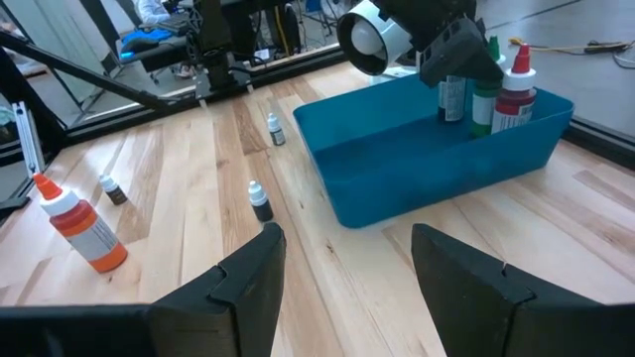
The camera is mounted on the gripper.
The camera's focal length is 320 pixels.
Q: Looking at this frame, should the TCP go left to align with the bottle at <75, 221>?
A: Yep
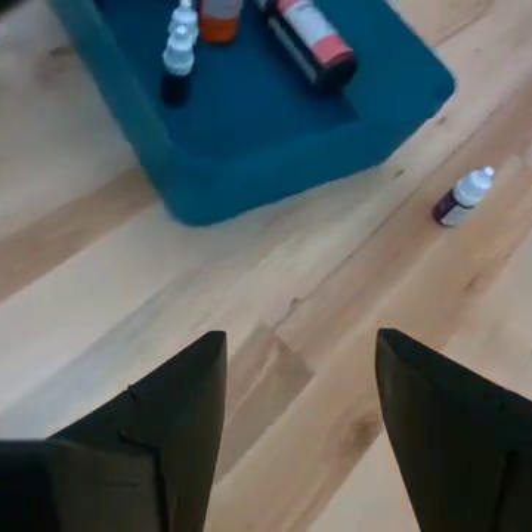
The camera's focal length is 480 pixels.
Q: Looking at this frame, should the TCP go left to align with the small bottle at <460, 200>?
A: Nope
